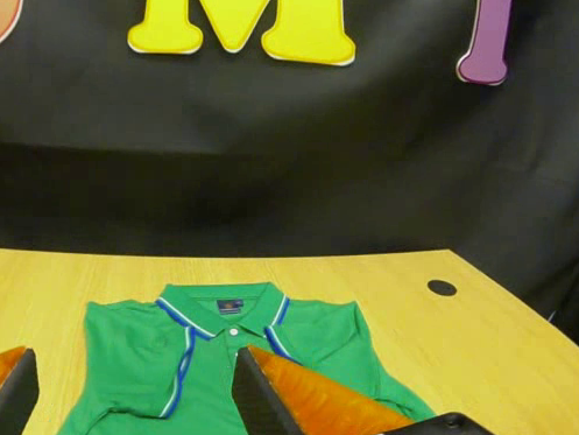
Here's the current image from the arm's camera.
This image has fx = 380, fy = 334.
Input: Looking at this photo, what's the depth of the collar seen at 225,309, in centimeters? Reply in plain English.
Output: Measured from the camera, the collar seen at 225,309 is 44.0 cm away.
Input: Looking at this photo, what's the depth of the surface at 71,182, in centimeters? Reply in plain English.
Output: Measured from the camera, the surface at 71,182 is 43.6 cm away.
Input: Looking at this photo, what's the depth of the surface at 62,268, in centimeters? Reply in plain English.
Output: Measured from the camera, the surface at 62,268 is 44.5 cm away.
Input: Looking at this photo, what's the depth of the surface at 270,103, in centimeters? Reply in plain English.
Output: Measured from the camera, the surface at 270,103 is 50.6 cm away.
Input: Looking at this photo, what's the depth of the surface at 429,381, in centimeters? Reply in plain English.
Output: Measured from the camera, the surface at 429,381 is 38.3 cm away.
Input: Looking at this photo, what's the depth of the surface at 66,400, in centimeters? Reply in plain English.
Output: Measured from the camera, the surface at 66,400 is 24.5 cm away.
